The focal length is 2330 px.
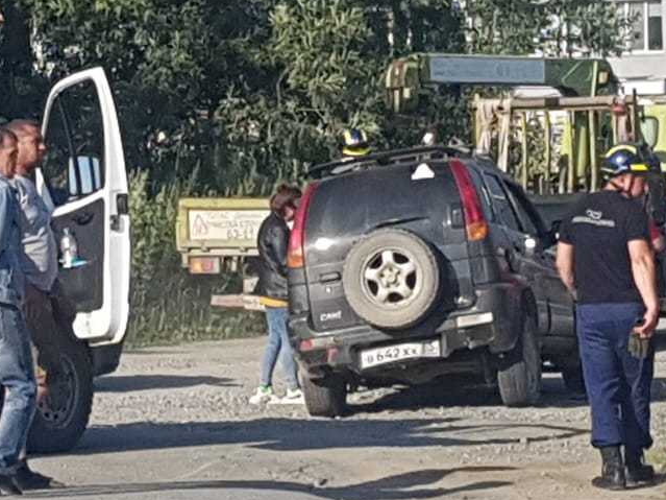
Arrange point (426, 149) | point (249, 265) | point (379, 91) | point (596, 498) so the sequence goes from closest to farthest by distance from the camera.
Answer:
point (596, 498), point (426, 149), point (249, 265), point (379, 91)

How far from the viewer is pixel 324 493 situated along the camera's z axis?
510 inches

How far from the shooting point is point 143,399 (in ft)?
62.5

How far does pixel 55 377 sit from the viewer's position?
47.5 ft

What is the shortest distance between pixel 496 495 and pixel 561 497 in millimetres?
363

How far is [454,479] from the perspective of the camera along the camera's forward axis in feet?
44.5

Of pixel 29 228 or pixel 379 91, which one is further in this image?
pixel 379 91

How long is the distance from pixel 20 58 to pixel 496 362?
46.5 feet

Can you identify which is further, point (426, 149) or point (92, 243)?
point (426, 149)

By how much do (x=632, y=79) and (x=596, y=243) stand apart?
5164cm

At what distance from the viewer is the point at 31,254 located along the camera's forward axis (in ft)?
43.5

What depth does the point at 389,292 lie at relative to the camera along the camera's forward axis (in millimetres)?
16571

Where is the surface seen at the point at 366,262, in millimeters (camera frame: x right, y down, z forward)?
(238, 89, 16611)

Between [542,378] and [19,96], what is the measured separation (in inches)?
422

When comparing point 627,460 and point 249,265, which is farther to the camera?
point 249,265

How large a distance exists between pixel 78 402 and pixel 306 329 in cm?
294

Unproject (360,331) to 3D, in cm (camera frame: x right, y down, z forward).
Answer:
(20, 59, 1692)

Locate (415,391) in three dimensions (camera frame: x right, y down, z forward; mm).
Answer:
(681, 1172, 19253)

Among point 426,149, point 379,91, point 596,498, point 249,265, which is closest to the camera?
point 596,498

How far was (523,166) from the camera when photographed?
25.9 meters

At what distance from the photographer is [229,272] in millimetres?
25801

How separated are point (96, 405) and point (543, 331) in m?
3.65

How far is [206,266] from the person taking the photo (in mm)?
24902
